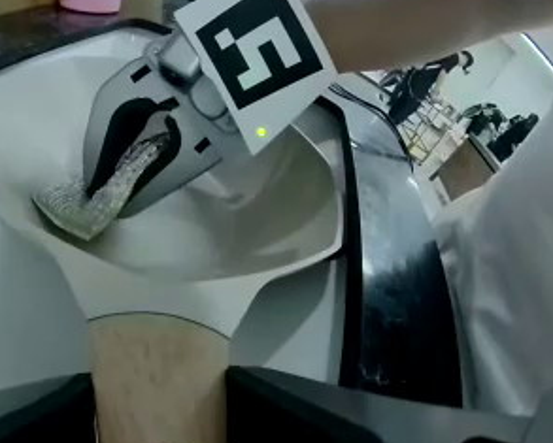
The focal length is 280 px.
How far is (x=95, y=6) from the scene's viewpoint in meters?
0.266

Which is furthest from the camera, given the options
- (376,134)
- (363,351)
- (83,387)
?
(376,134)

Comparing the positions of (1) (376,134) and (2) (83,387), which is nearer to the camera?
(2) (83,387)

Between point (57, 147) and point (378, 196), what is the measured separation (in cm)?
28.2

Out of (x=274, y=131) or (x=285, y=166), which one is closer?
(x=274, y=131)

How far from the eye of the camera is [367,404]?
66mm

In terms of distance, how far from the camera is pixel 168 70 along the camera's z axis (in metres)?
0.152

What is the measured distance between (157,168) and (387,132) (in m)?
0.338

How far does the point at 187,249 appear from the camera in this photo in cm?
24.1

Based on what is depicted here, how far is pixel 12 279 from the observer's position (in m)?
0.117

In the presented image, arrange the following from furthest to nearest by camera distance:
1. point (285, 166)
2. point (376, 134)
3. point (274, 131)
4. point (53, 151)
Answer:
point (376, 134)
point (285, 166)
point (53, 151)
point (274, 131)

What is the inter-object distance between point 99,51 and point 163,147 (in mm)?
186

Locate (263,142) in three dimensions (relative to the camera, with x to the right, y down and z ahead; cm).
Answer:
(-0.6, -4.5, 16.7)

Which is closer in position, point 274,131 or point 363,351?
point 363,351

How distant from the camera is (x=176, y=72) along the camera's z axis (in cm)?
15.1

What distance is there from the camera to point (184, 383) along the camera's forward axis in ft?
0.260

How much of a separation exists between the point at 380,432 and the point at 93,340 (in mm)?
87

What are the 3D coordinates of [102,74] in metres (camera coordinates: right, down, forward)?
(-0.172, -0.167, 0.251)

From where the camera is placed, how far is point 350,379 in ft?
0.420

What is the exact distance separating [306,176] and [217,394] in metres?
0.219

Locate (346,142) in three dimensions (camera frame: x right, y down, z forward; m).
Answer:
(0.073, -0.080, 0.308)

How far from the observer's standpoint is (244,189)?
30.1 cm

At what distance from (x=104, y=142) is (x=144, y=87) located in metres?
0.051
